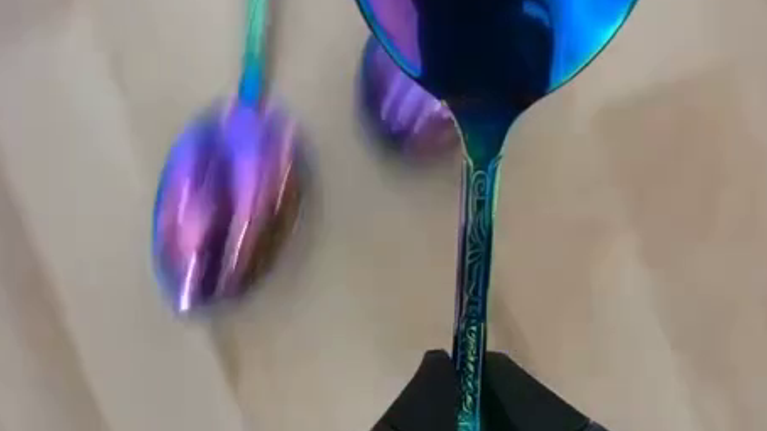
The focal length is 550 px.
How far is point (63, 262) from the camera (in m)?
0.177
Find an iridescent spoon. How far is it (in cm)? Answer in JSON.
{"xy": [227, 208], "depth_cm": 16.3}
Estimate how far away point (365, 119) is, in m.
0.174
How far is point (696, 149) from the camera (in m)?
0.174
